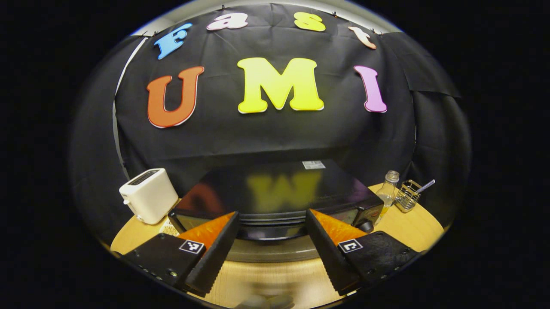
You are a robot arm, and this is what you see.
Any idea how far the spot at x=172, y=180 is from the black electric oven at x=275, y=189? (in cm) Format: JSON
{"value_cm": 48.1}

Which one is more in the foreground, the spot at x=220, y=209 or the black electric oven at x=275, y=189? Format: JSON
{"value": "spot at x=220, y=209"}

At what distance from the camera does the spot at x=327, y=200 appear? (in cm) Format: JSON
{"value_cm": 16.3}

